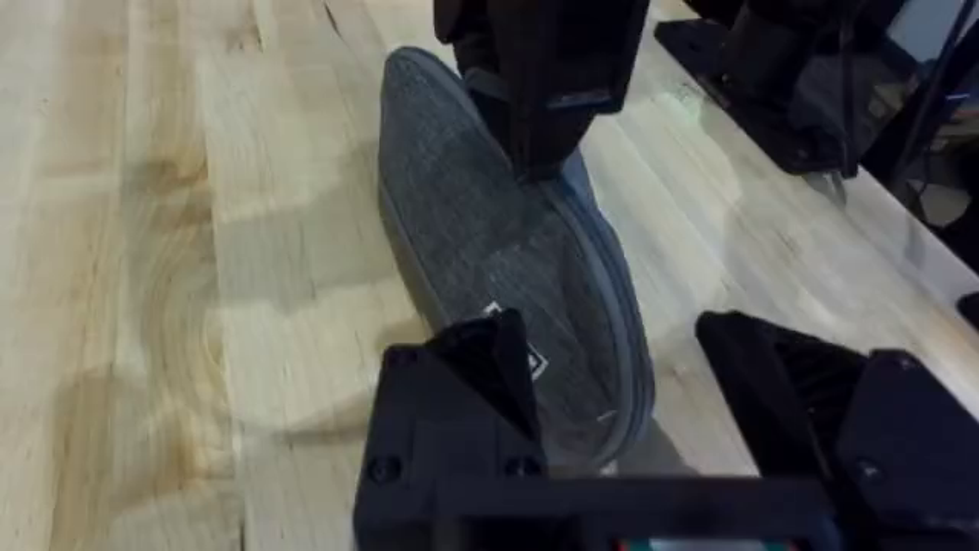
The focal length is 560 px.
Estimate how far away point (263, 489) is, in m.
0.228
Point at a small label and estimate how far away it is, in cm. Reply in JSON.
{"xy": [542, 360], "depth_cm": 22.5}
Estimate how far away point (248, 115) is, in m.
0.371
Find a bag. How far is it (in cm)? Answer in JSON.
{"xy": [505, 244], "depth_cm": 24.0}
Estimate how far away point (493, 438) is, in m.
0.115
